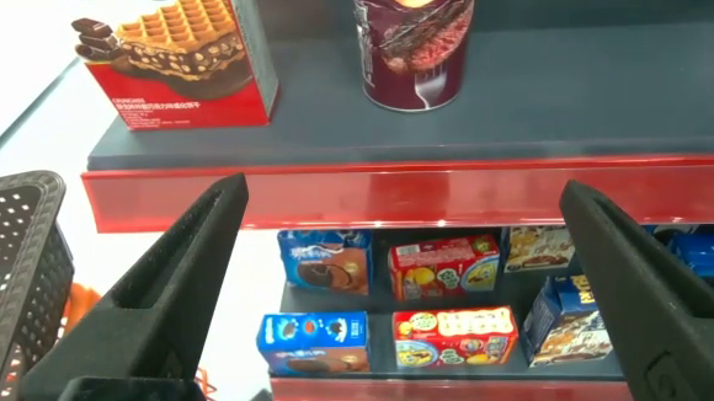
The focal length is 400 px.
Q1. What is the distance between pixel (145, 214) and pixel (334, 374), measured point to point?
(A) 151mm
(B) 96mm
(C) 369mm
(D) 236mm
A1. (C) 369mm

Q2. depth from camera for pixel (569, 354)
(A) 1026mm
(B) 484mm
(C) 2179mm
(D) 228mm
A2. (B) 484mm

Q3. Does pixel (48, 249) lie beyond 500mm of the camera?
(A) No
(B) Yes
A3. (A) No

